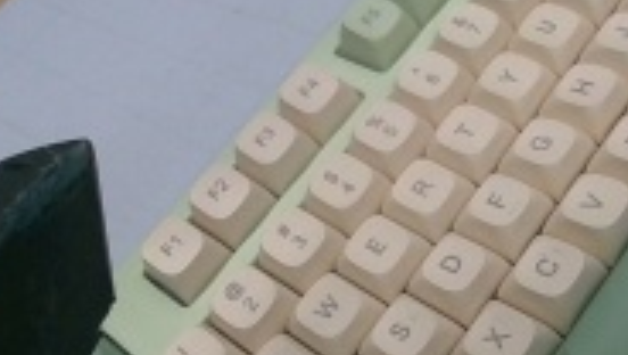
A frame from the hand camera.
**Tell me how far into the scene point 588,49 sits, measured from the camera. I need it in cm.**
Depth: 18.9 centimetres.

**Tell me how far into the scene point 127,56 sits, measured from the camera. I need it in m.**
0.324 metres.

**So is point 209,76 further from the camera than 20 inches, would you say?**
No

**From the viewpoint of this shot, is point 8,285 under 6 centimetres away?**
No

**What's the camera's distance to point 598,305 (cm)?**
Roughly 14.9 centimetres.

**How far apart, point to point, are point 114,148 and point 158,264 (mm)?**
Close to 112 millimetres.

